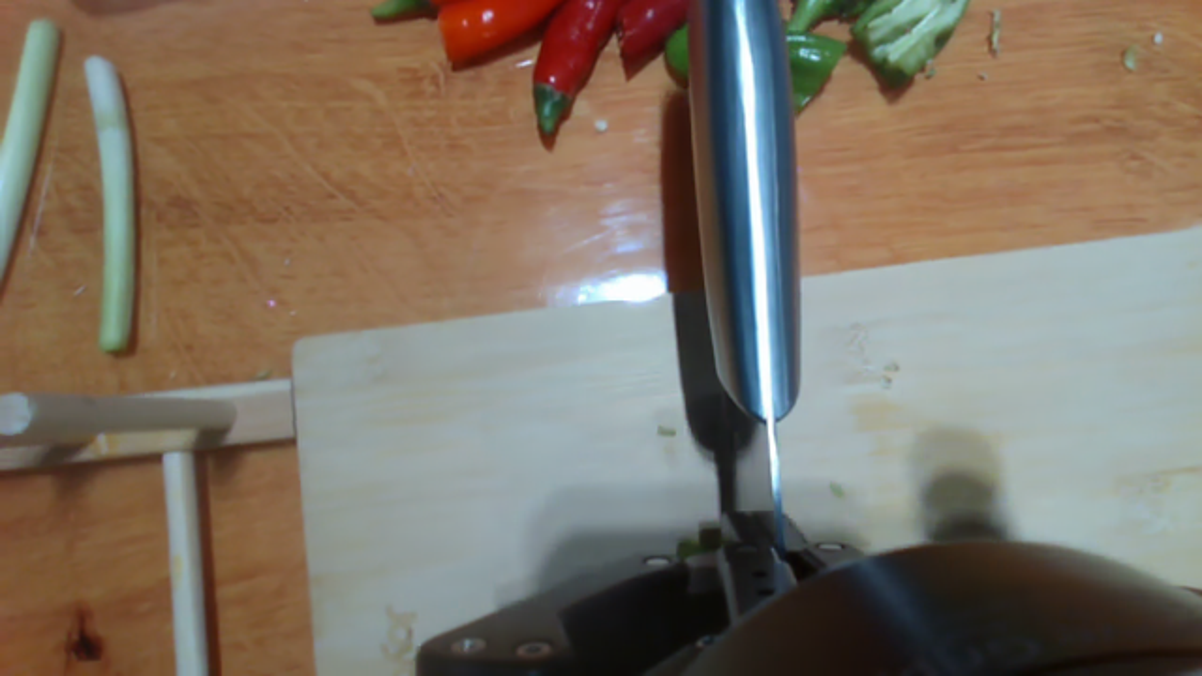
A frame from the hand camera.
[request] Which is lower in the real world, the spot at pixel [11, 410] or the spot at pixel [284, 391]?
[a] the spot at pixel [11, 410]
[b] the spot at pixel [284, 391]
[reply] b
